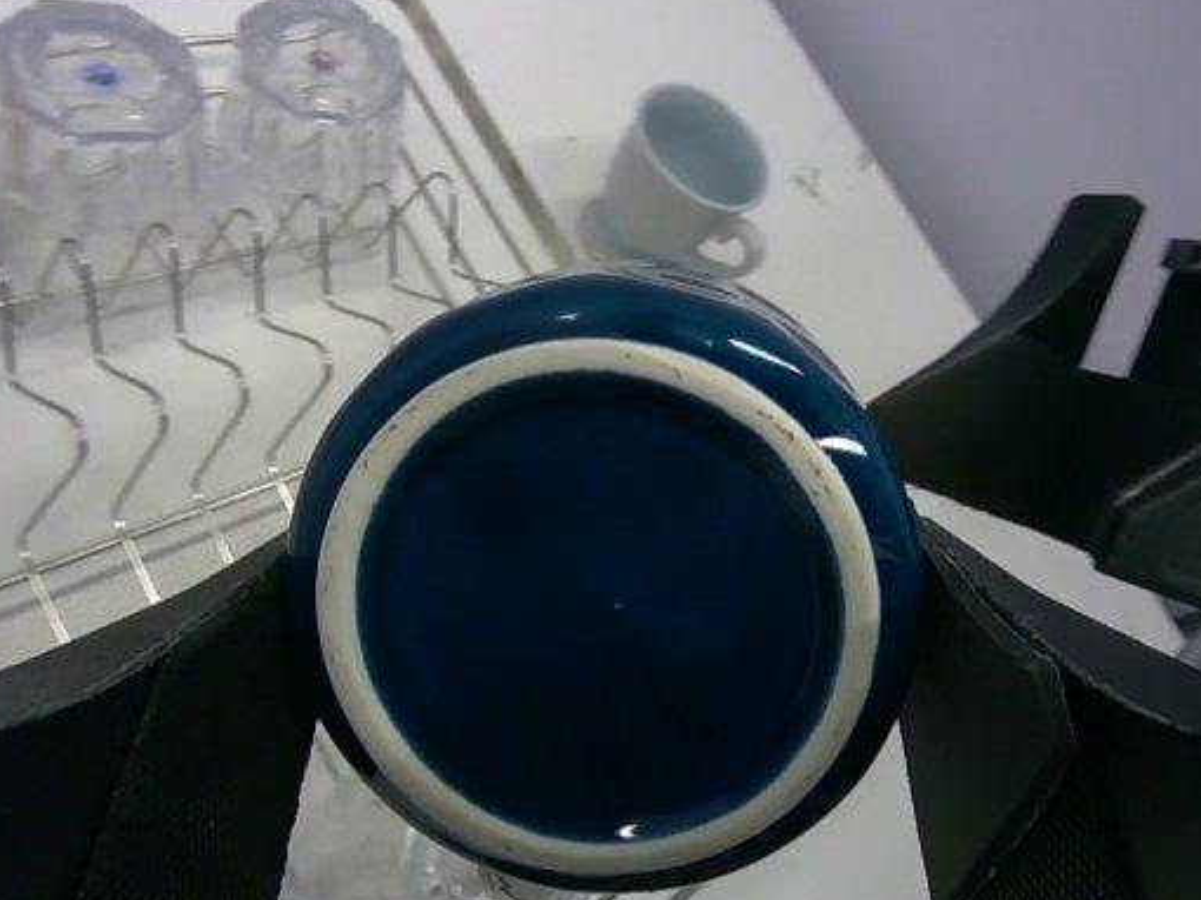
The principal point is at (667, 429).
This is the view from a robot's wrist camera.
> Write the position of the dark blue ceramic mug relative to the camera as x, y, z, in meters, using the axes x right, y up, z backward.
[-0.007, -0.016, -0.112]
